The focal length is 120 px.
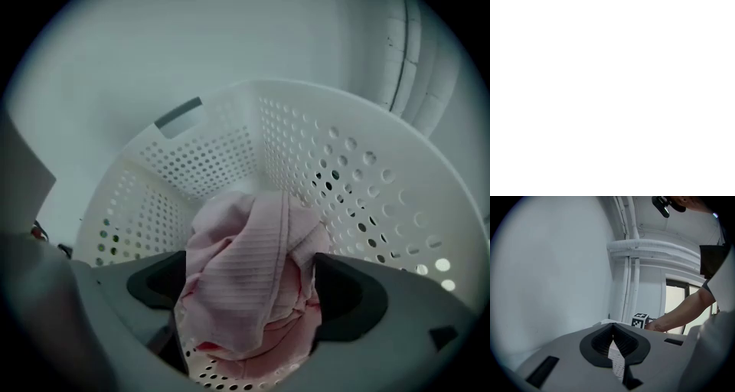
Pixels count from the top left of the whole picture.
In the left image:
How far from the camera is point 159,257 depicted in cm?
5.3

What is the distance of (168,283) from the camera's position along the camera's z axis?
0.163 ft

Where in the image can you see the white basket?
(368,177)
